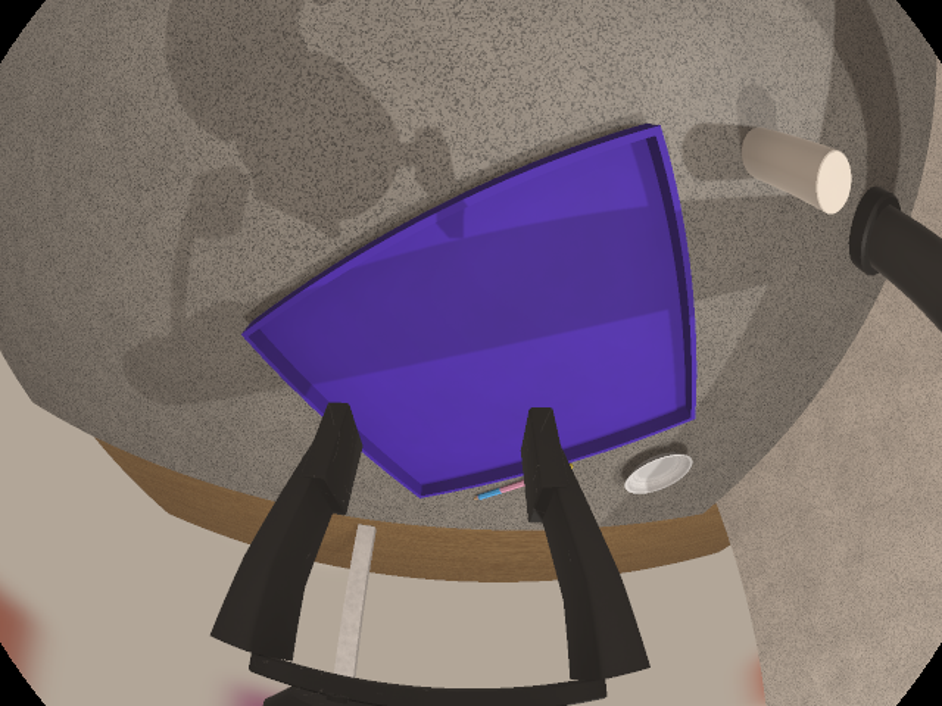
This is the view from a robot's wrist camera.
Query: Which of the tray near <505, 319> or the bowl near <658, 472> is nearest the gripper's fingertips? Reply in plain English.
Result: Of the tray near <505, 319> and the bowl near <658, 472>, the one closer to the gripper's fingertips is the tray.
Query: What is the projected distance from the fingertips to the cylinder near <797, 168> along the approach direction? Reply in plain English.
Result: Looking down the gripper's axis, the fingertips are behind the cylinder near <797, 168> by 6.6 centimetres.
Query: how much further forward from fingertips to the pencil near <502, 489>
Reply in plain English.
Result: The remaining forward travel before the fingers are even with the pencil near <502, 489> is 12.7 centimetres.
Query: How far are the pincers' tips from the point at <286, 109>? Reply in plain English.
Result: The separation between the fingertips and the point at <286, 109> measures 19.6 centimetres.
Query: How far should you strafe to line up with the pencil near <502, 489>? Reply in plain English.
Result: The TCP must translate sideways to align with the pencil near <502, 489>, by 4.8 centimetres to the right.
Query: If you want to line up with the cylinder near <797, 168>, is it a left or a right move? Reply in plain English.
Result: The cylinder near <797, 168> is positioned to the gripper's right.
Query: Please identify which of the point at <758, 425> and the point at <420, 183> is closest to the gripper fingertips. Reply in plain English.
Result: Between the point at <420, 183> and the point at <758, 425>, the end-of-arm tool is nearest to the point at <420, 183>.
